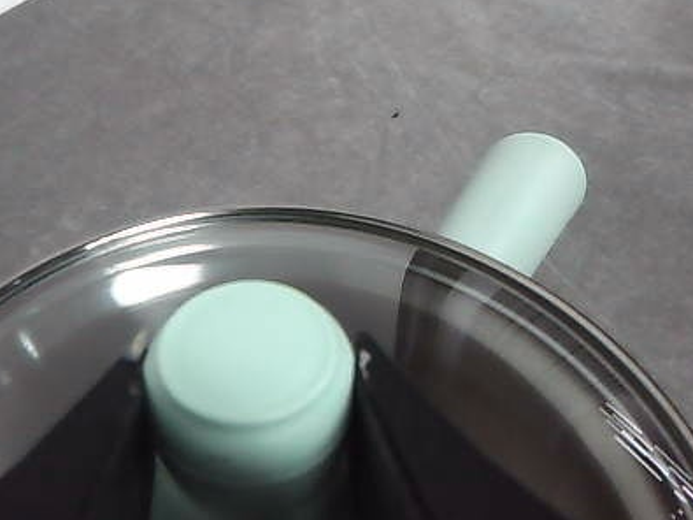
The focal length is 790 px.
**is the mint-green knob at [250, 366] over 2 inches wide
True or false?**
False

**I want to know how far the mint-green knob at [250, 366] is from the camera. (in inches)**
4 inches

